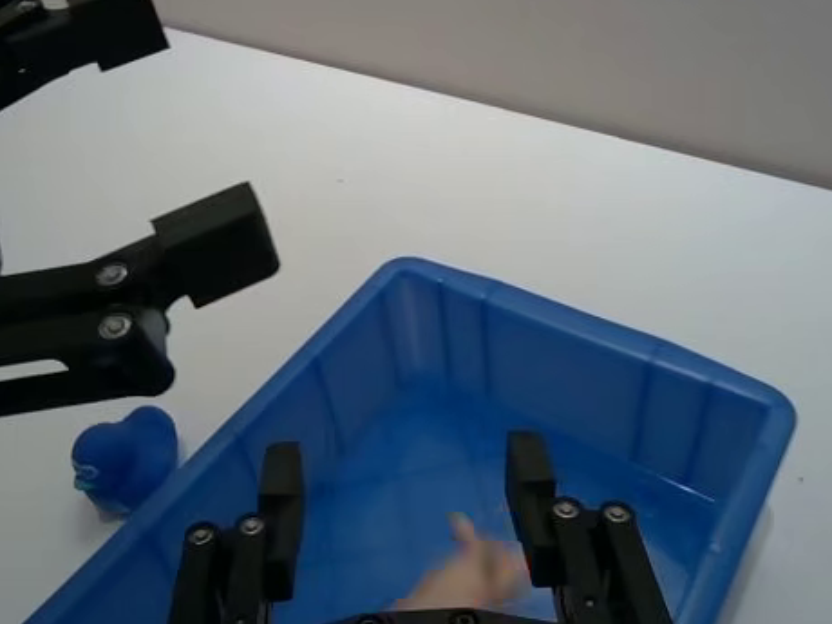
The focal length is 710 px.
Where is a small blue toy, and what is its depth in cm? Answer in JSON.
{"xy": [123, 460], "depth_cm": 31.8}
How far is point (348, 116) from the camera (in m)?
0.584
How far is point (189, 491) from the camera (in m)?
0.259
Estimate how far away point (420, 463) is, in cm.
32.9
